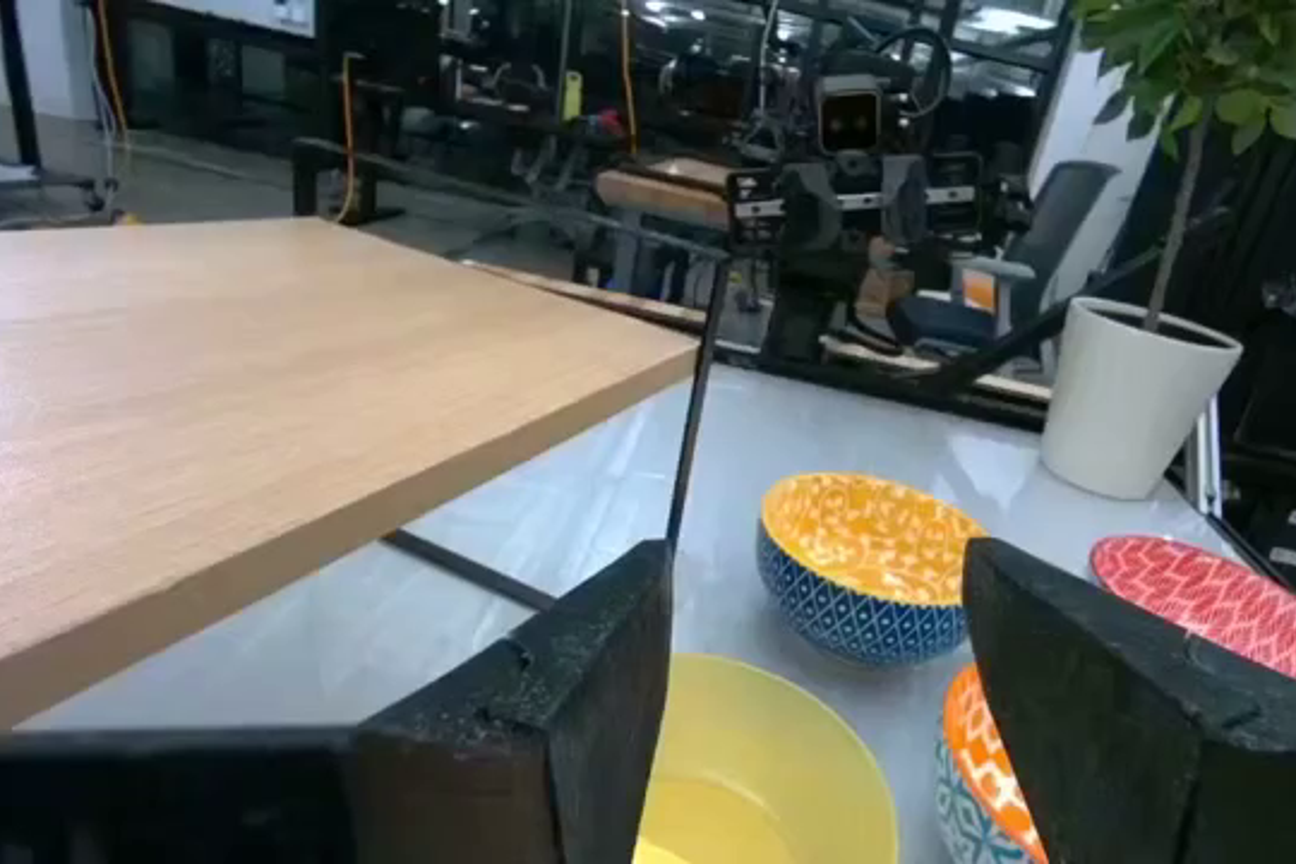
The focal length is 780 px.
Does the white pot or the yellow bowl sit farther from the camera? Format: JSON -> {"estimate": "white pot"}
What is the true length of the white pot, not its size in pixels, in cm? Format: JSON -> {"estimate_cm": 16.7}
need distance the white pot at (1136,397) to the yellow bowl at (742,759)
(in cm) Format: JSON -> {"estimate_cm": 48.9}
